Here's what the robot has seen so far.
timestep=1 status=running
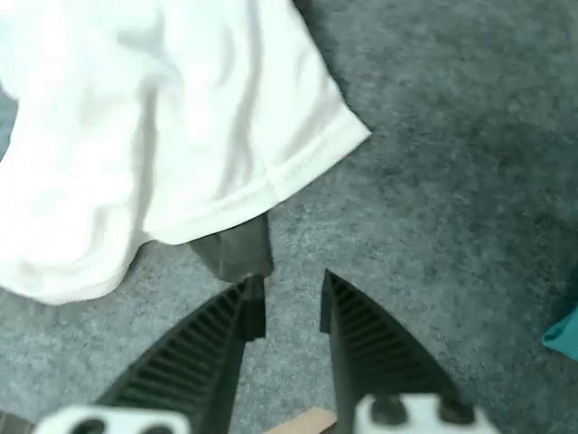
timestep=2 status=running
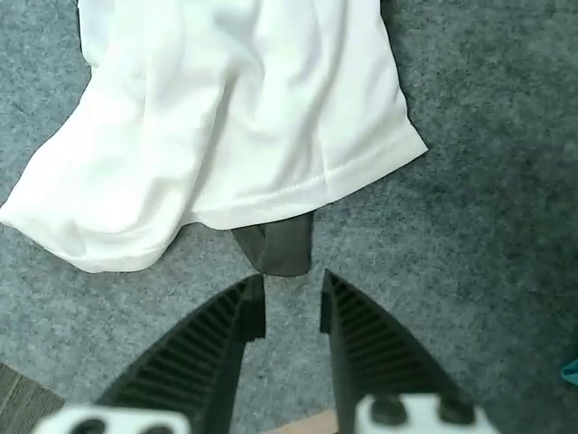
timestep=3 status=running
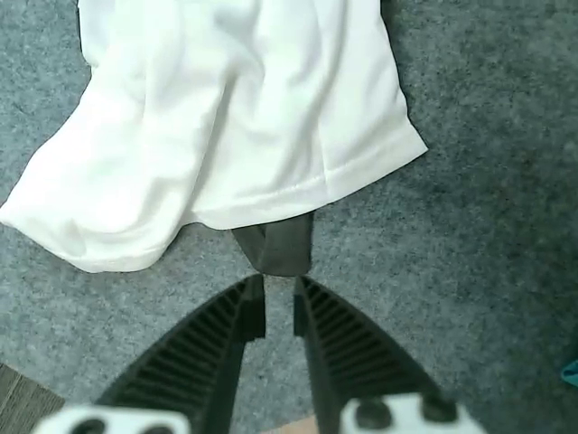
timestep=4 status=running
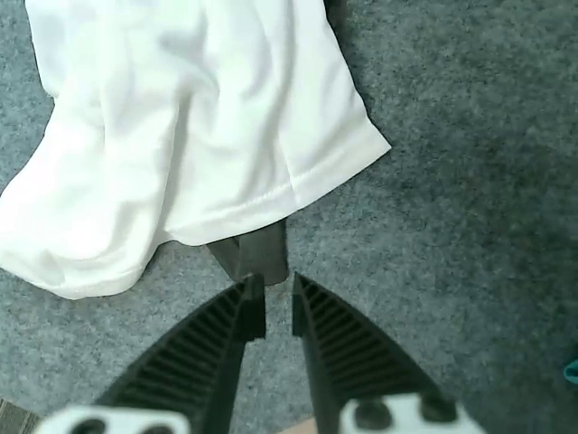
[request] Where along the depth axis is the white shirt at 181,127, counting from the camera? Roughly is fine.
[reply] roughly 210 mm
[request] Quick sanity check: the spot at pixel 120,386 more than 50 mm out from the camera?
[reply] yes
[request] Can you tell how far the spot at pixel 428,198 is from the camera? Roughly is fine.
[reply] roughly 244 mm
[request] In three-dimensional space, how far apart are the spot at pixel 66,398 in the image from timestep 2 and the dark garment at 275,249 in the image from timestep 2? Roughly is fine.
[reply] roughly 177 mm
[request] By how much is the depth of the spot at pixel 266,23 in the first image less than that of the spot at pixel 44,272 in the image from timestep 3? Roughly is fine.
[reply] 66 mm
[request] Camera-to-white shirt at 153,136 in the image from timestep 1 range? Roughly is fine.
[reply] roughly 209 mm
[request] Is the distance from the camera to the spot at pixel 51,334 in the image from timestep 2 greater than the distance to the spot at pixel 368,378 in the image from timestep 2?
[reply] yes
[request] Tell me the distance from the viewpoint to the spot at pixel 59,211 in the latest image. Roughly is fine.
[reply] roughly 232 mm
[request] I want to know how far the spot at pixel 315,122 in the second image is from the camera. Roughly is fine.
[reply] roughly 218 mm
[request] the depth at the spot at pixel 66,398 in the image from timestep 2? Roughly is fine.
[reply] roughly 274 mm
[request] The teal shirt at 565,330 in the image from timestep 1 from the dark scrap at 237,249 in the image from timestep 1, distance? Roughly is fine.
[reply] roughly 194 mm
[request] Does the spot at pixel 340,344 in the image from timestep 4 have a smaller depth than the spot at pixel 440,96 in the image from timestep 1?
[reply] yes
